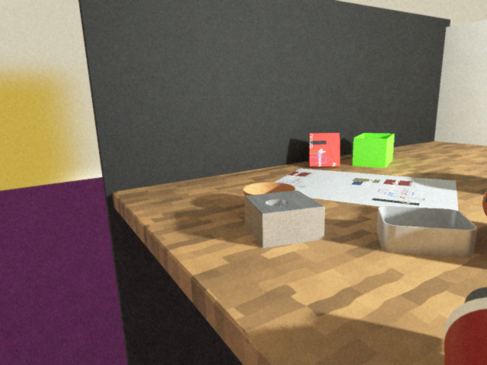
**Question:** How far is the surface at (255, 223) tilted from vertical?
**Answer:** 0°

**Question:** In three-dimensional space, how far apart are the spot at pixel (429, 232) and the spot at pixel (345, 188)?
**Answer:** 25cm

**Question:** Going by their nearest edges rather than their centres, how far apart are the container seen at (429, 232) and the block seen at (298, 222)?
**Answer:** 6cm

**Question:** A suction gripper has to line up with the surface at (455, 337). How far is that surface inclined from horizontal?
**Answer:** 62°

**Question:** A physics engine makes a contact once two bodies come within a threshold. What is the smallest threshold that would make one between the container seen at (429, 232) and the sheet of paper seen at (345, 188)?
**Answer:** 7cm

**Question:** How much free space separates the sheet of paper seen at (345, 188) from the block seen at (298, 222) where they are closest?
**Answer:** 10cm

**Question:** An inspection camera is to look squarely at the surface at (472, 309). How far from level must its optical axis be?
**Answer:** 54°

